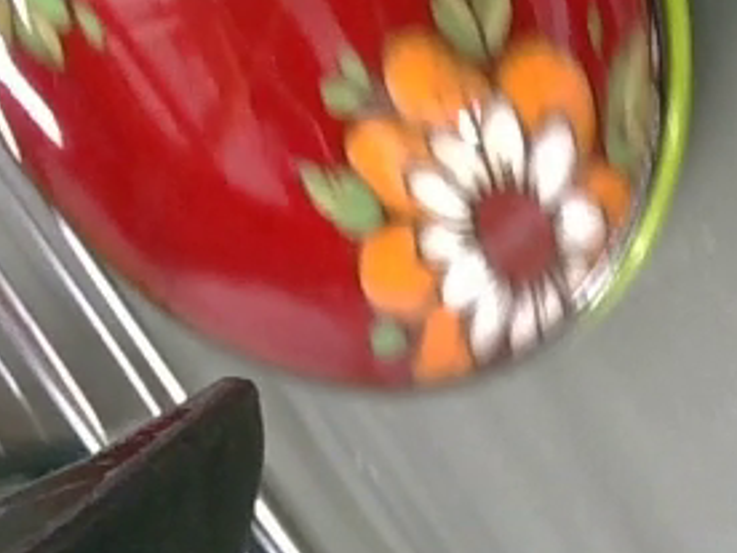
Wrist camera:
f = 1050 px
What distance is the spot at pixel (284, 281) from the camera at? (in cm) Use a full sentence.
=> Judging by eye, the spot at pixel (284, 281) is 22.7 cm from the camera.
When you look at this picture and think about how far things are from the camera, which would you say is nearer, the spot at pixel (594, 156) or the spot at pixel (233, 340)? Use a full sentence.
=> Of the spot at pixel (594, 156) and the spot at pixel (233, 340), the shallower in depth is the spot at pixel (594, 156).
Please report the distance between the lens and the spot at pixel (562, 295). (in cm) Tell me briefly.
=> The depth of the spot at pixel (562, 295) is 18.4 cm.
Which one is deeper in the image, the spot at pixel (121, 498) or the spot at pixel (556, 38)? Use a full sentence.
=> As for the spot at pixel (556, 38) and the spot at pixel (121, 498), the farther away is the spot at pixel (556, 38).
